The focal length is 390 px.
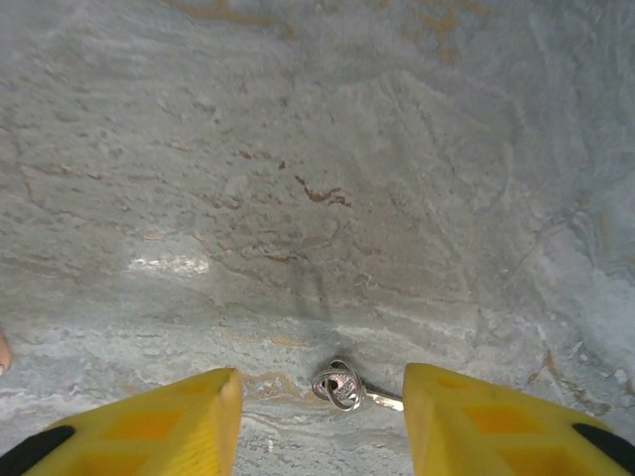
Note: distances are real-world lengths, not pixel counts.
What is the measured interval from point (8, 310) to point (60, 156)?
0.05 m

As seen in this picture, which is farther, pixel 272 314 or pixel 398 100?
pixel 272 314

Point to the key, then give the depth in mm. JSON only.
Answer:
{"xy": [345, 385], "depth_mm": 121}

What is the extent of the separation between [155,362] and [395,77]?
10.8 centimetres

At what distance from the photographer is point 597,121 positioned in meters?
0.10

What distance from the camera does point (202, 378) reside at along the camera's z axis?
83mm

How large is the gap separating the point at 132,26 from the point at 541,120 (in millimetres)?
100

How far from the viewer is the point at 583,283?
0.11 m

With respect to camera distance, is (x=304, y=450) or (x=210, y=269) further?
(x=304, y=450)

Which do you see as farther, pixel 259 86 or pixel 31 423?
pixel 31 423

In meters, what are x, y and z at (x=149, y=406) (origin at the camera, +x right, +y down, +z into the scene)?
(-0.032, 0.032, 0.072)

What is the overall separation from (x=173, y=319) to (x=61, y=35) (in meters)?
0.08

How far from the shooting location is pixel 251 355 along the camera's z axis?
4.72 inches

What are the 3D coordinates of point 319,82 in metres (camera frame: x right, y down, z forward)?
(0.000, -0.037, 0.092)

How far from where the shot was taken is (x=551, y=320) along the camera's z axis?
0.384 ft

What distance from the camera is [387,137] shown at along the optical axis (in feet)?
0.32

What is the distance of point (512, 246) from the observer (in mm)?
108

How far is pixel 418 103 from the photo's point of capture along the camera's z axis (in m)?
0.09
